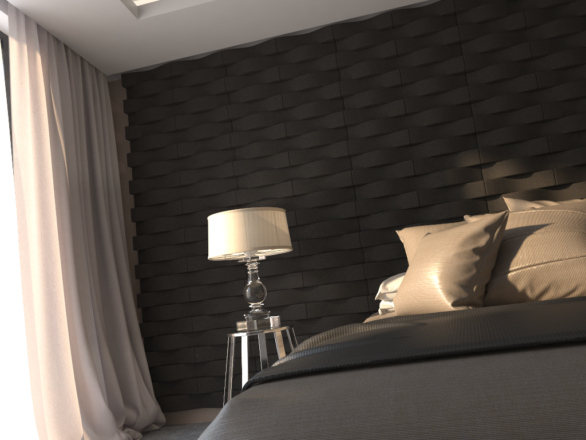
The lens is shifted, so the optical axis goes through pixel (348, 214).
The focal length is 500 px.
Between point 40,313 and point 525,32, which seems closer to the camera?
point 40,313

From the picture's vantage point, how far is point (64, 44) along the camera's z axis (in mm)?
3254

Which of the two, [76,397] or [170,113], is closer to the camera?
[76,397]

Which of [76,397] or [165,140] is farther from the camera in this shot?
[165,140]

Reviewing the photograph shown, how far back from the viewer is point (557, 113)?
299cm

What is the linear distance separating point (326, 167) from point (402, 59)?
0.85 meters

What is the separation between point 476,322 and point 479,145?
189 centimetres

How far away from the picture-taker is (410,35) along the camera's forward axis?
3.24m

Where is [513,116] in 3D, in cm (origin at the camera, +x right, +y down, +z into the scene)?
(101, -60, 307)

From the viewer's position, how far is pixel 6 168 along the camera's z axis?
2595mm

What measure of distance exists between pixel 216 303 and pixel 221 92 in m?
1.44

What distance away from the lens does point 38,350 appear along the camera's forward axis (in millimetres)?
2601

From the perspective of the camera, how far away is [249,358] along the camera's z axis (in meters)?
3.27

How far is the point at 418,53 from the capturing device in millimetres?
3210

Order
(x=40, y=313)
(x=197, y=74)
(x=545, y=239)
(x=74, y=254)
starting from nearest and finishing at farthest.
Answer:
(x=545, y=239) < (x=40, y=313) < (x=74, y=254) < (x=197, y=74)

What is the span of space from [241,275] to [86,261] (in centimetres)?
93

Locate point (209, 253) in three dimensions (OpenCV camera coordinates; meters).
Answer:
(-0.75, 0.21, 2.70)

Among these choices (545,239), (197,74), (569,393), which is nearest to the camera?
(569,393)

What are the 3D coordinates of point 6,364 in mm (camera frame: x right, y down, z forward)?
(-1650, 720, 2426)

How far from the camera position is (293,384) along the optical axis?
1174 mm

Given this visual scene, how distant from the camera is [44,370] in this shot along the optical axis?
2.61 meters

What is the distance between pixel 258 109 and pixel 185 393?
6.43ft

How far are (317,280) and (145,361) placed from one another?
50.2 inches
